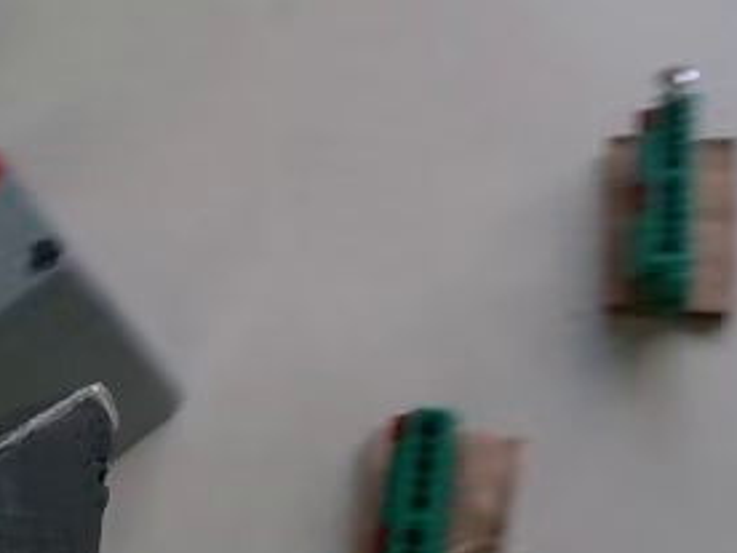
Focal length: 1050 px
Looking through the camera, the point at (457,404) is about 8 in away.
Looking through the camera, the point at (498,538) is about 8 in away.
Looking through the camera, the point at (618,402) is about 8 in away.
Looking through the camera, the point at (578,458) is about 8 in away.
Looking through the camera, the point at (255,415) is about 9 in away.
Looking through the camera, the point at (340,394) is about 9 in away.
